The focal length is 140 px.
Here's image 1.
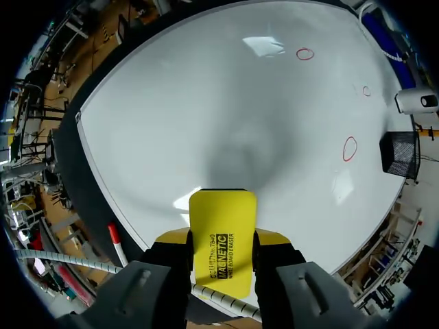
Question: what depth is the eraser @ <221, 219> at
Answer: 89 mm.

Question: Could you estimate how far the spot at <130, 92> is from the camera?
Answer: 152 mm.

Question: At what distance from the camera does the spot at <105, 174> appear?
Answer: 167 mm.

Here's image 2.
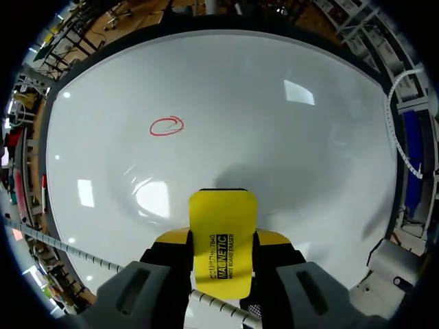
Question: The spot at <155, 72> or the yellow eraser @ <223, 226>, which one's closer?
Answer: The yellow eraser @ <223, 226>.

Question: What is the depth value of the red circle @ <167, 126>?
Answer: 148 mm.

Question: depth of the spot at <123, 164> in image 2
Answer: 149 mm.

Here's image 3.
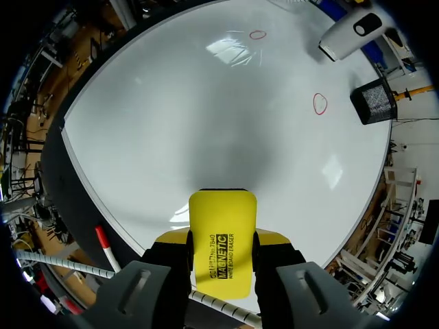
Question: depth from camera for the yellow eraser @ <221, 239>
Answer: 92 mm.

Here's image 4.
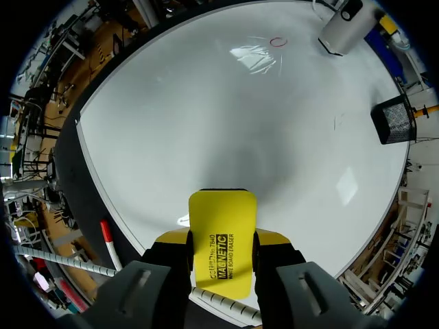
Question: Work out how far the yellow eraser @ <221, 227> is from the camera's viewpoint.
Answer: 89 mm.

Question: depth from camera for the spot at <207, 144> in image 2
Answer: 150 mm.

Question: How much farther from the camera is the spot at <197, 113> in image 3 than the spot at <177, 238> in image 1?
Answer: 83 mm.

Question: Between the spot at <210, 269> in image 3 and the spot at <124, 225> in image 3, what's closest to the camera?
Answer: The spot at <210, 269> in image 3.

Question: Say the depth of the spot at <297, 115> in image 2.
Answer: 150 mm.

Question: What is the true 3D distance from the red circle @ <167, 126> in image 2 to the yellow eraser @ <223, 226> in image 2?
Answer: 120 mm.

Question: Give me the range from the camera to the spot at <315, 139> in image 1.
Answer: 157 mm.

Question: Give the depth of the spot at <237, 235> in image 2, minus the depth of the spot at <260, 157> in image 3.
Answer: -83 mm.

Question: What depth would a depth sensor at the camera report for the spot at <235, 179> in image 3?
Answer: 169 mm.

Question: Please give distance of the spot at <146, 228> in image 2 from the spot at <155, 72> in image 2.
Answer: 203 mm.

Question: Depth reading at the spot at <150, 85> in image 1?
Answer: 151 mm.

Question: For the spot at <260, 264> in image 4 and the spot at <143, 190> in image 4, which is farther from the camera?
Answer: The spot at <143, 190> in image 4.

